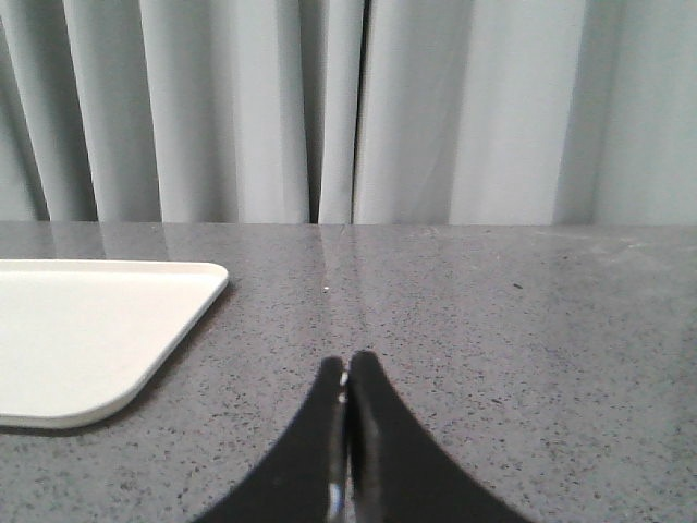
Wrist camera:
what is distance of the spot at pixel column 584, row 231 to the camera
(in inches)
23.7 in

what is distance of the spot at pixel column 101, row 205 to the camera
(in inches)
27.2 in

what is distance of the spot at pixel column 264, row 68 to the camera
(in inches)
23.8 in

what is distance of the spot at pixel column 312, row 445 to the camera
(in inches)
3.1 in

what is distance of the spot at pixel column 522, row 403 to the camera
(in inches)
11.8 in

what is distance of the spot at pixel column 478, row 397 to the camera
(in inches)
12.1 in

